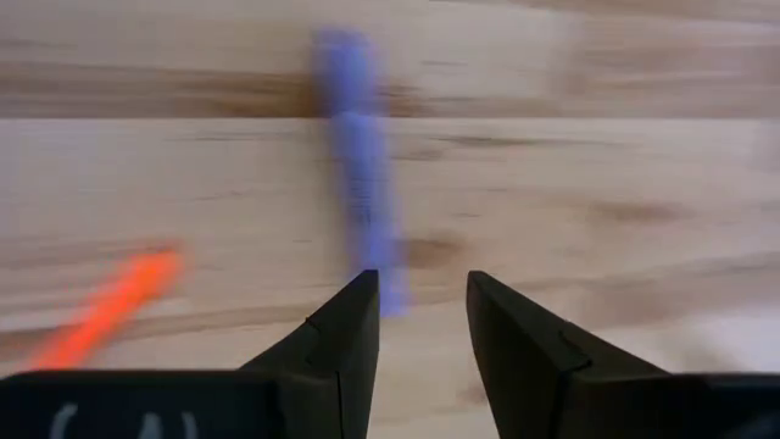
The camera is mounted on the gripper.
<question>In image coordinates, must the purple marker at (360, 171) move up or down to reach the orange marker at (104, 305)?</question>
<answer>down</answer>
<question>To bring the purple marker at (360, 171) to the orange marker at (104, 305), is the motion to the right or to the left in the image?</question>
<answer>left</answer>
